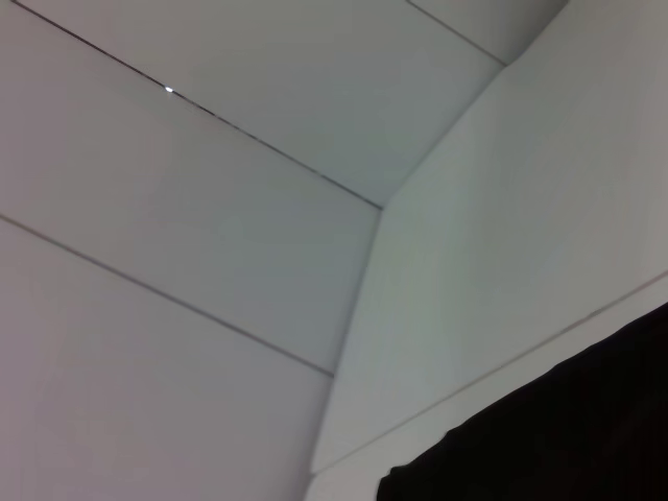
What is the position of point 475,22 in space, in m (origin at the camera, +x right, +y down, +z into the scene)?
(0.207, -0.352, 0.975)

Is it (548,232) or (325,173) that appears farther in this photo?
(325,173)

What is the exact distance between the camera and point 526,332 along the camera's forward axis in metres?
0.576

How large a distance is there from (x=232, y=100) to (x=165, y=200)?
24.2 centimetres

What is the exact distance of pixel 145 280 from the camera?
100.2cm

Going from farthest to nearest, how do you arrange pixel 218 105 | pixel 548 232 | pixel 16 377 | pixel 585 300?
1. pixel 218 105
2. pixel 16 377
3. pixel 548 232
4. pixel 585 300

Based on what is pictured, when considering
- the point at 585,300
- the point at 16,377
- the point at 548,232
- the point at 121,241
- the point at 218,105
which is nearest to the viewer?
the point at 585,300

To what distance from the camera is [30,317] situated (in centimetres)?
90.2

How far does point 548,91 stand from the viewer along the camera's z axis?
0.807 metres

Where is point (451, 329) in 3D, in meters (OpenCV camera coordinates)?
(0.127, 0.088, 0.725)

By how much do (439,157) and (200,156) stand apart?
0.436 meters

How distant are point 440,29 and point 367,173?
0.335 metres

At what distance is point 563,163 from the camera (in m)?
0.674

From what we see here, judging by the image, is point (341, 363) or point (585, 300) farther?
point (341, 363)

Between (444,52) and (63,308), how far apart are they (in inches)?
27.73

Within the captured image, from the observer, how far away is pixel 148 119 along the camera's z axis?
1.156 metres

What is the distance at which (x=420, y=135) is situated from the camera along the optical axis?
115.4 centimetres

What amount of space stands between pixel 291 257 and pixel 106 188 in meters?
0.333

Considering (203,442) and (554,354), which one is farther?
(203,442)

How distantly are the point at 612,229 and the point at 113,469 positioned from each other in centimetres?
69.2

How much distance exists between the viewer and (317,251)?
118.3cm

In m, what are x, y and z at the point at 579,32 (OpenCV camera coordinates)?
(0.304, -0.279, 0.810)

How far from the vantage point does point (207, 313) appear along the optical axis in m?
1.019
